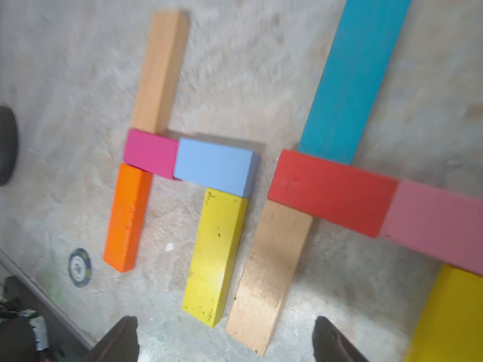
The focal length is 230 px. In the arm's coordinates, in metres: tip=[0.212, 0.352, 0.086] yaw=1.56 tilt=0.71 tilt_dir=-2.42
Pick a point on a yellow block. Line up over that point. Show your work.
Yellow block: pixel (224, 207)
Going straight down, the gripper lands at: (268, 285)
Gap right in the picture: about -0.030 m
Gap up in the picture: about 0.045 m
Picture right, in the arm's axes = (cos(yaw), sin(yaw)) = (cos(1.56), sin(1.56)) = (0.011, 1.000)
Picture up, in the arm's axes = (-sin(yaw), cos(yaw)) = (-1.000, 0.011)
Move = gap right * picture right + gap up * picture up = -0.030 * (0.011, 1.000) + 0.045 * (-1.000, 0.011) = (-0.045, -0.030) m
New position = tip + move = (0.212, 0.352) + (-0.045, -0.030) = (0.167, 0.322) m
Length of the move = sqrt((-0.045)^2 + (-0.030)^2) = 0.054 m
Lined up before the move (within 0.02 m)? 0.054 >= 0.02, so no
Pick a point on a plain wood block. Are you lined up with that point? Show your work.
Plain wood block: pixel (284, 227)
Going straight down, the gripper lands at: (268, 285)
Gap right in the picture: about 0.010 m
Gap up in the picture: about 0.034 m
Picture right, in the arm's axes = (cos(yaw), sin(yaw)) = (cos(1.56), sin(1.56)) = (0.011, 1.000)
Picture up, in the arm's axes = (-sin(yaw), cos(yaw)) = (-1.000, 0.011)
Move = gap right * picture right + gap up * picture up = 0.010 * (0.011, 1.000) + 0.034 * (-1.000, 0.011) = (-0.034, 0.010) m
New position = tip + move = (0.212, 0.352) + (-0.034, 0.010) = (0.178, 0.362) m
Length of the move = sqrt((-0.034)^2 + 0.010^2) = 0.035 m
Lined up (within 0.02 m)? 0.035 >= 0.02, so no
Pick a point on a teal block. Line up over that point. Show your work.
Teal block: pixel (375, 11)
Going straight down, the gripper lands at: (268, 285)
Gap right in the picture: about 0.058 m
Gap up in the picture: about 0.138 m
Picture right, in the arm's axes = (cos(yaw), sin(yaw)) = (cos(1.56), sin(1.56)) = (0.011, 1.000)
Picture up, in the arm's axes = (-sin(yaw), cos(yaw)) = (-1.000, 0.011)
Move = gap right * picture right + gap up * picture up = 0.058 * (0.011, 1.000) + 0.138 * (-1.000, 0.011) = (-0.137, 0.060) m
New position = tip + move = (0.212, 0.352) + (-0.137, 0.060) = (0.075, 0.412) m
Length of the move = sqrt((-0.137)^2 + 0.060^2) = 0.150 m
Lined up before the move (within 0.02 m)? 0.150 >= 0.02, so no
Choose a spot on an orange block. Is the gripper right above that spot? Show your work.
Orange block: pixel (133, 187)
Going straight down, the gripper lands at: (268, 285)
Gap right in the picture: about -0.119 m
Gap up in the picture: about 0.060 m
Picture right, in the arm's axes = (cos(yaw), sin(yaw)) = (cos(1.56), sin(1.56)) = (0.011, 1.000)
Picture up, in the arm's axes = (-sin(yaw), cos(yaw)) = (-1.000, 0.011)
Move = gap right * picture right + gap up * picture up = -0.119 * (0.011, 1.000) + 0.060 * (-1.000, 0.011) = (-0.061, -0.118) m
New position = tip + move = (0.212, 0.352) + (-0.061, -0.118) = (0.151, 0.234) m
Length of the move = sqrt((-0.061)^2 + (-0.118)^2) = 0.133 m
Lined up (within 0.02 m)? 0.133 >= 0.02, so no
